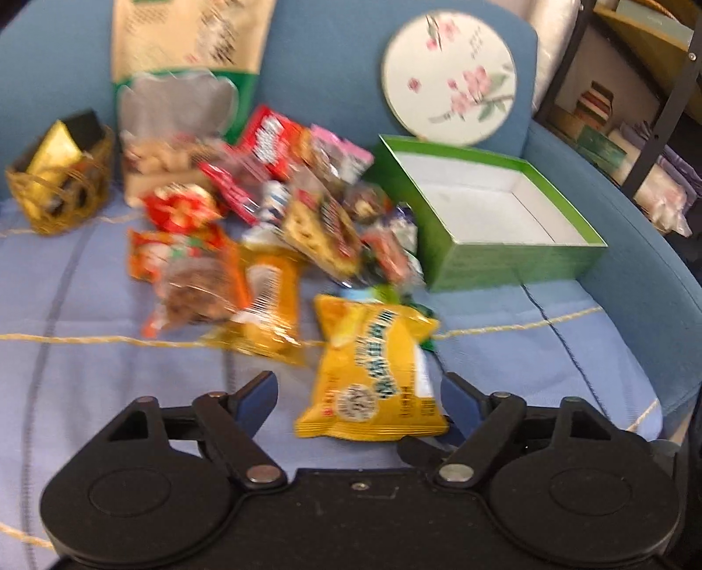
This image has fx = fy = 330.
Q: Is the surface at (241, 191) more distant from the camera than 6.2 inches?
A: yep
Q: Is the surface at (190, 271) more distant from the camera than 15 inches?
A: nope
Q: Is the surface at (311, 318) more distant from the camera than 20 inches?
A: nope
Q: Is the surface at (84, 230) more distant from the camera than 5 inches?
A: yep
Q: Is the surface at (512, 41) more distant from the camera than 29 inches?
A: nope
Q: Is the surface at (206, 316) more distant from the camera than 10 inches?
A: nope
